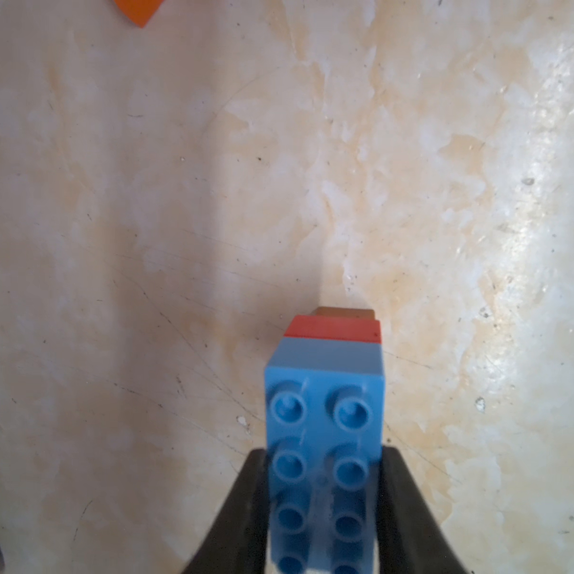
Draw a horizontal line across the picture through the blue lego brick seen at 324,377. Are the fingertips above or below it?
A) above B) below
B) below
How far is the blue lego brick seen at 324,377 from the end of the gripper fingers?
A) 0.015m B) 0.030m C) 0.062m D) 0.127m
B) 0.030m
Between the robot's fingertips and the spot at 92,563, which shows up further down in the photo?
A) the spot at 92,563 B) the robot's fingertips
A) the spot at 92,563
